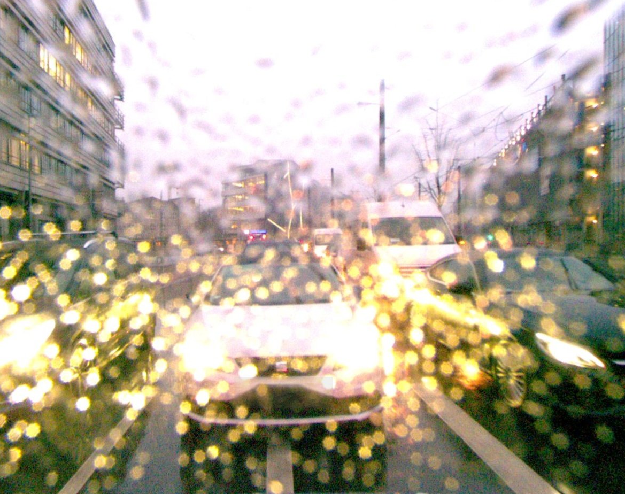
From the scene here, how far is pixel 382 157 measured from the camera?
82.2ft

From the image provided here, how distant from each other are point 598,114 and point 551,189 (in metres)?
12.5

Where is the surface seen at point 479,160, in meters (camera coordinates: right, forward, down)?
(8.16, 25.51, -4.33)

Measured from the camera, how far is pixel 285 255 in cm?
1238

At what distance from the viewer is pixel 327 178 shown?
2156 inches

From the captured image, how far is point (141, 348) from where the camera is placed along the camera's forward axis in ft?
23.4

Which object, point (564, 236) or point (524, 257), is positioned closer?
point (524, 257)

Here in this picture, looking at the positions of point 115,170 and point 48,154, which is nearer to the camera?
point 48,154

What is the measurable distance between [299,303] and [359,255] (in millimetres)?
5683

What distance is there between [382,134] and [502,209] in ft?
65.5

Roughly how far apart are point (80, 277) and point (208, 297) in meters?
1.50

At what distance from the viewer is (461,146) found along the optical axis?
17.3m

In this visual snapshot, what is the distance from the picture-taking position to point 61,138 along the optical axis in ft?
101

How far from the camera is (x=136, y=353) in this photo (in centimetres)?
691

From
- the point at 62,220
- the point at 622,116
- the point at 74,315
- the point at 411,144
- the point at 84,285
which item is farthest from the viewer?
the point at 622,116

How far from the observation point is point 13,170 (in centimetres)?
2335

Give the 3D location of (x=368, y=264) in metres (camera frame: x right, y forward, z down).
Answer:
(1.19, 11.09, 0.39)

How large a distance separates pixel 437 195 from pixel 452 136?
2.10 m

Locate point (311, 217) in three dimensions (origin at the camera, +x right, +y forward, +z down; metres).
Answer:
(-0.57, 74.38, -4.40)

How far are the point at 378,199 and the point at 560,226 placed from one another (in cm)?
5916

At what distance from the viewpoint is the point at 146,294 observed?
726 centimetres

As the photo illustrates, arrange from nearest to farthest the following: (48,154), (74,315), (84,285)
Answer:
(74,315)
(84,285)
(48,154)

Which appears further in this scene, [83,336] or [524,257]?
[524,257]
